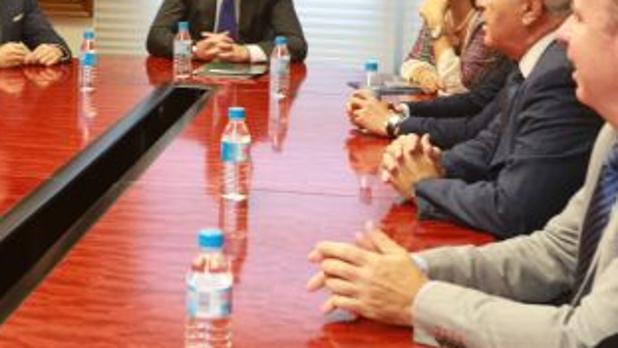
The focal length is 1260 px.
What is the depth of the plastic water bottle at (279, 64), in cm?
422.7
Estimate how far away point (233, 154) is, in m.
2.689
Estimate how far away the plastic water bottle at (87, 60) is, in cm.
424.0
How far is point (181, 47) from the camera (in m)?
4.711
